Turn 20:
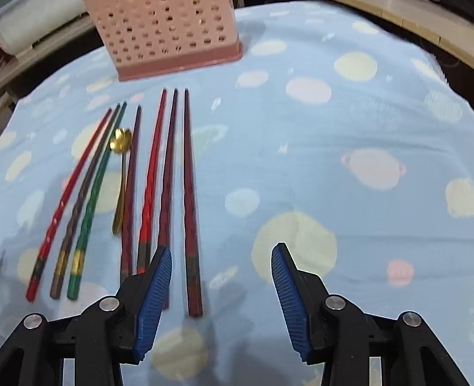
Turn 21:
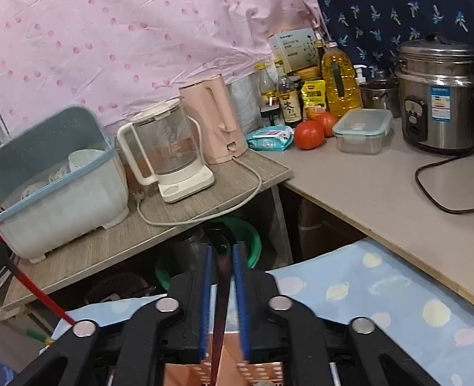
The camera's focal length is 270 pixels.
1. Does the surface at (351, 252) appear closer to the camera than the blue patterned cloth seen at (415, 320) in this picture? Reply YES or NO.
NO
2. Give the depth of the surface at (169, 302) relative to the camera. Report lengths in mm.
76 millimetres
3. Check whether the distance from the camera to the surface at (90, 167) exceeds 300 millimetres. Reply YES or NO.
YES
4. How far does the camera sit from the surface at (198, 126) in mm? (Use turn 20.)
248 millimetres
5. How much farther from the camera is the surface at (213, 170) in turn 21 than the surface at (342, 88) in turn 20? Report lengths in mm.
495 millimetres
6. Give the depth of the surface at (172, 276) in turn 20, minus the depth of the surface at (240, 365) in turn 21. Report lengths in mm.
-80 millimetres
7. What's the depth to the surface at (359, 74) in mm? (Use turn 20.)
259 millimetres
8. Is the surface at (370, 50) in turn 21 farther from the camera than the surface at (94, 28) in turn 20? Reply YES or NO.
YES
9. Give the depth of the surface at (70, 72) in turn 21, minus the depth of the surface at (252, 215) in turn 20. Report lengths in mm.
459 millimetres
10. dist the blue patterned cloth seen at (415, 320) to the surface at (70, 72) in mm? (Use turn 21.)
994 millimetres
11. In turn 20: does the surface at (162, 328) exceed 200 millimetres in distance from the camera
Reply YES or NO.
NO
